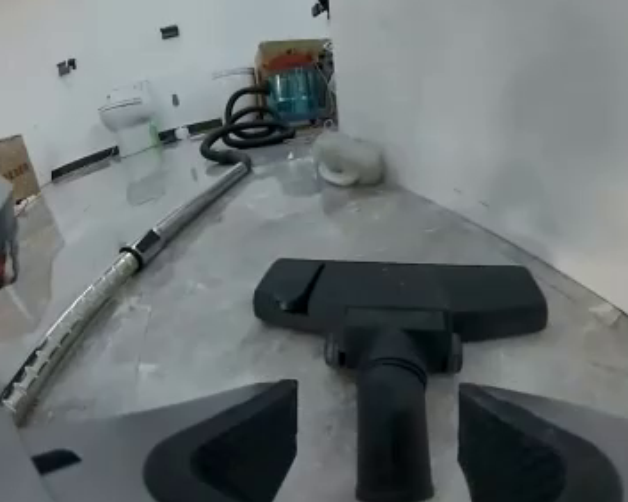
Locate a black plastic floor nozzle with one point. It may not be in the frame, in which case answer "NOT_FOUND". (x=401, y=298)
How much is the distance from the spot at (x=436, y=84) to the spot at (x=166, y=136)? The distance is about 247.2 centimeters.
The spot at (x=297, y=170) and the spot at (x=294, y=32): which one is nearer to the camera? The spot at (x=297, y=170) is closer.
